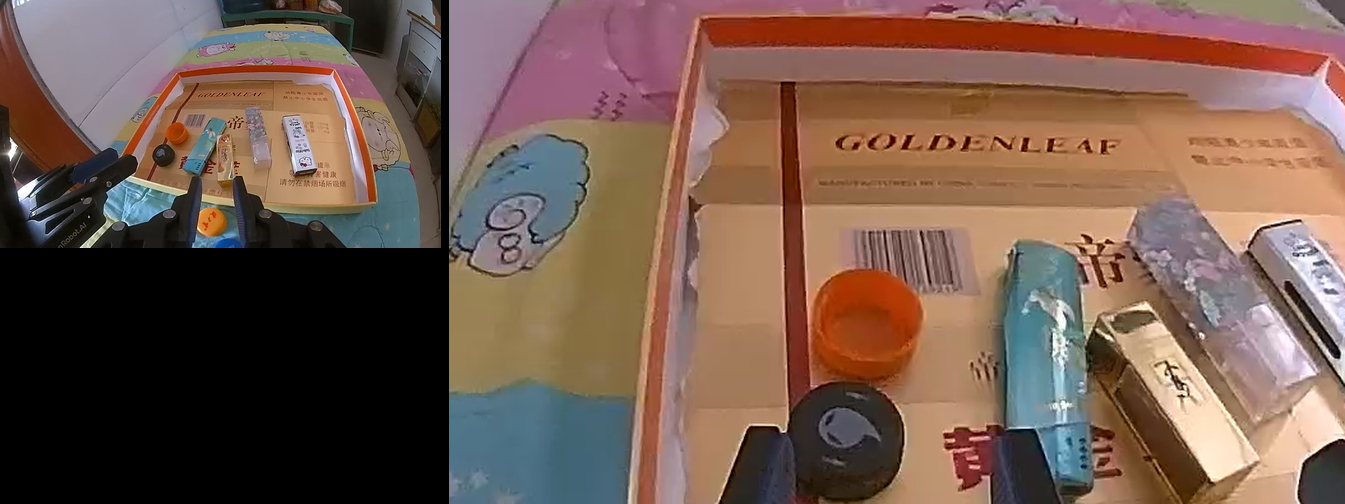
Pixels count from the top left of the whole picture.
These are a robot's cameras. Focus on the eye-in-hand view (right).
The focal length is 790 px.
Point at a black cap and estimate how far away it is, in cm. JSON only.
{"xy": [846, 442], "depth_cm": 18.9}
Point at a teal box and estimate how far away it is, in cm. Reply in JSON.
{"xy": [1046, 351], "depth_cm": 21.3}
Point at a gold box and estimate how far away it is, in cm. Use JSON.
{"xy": [1171, 407], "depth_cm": 19.8}
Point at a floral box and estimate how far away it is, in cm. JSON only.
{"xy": [1219, 310], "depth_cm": 22.5}
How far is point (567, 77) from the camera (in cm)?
31.9
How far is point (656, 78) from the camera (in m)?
0.321
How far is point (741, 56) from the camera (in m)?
0.311
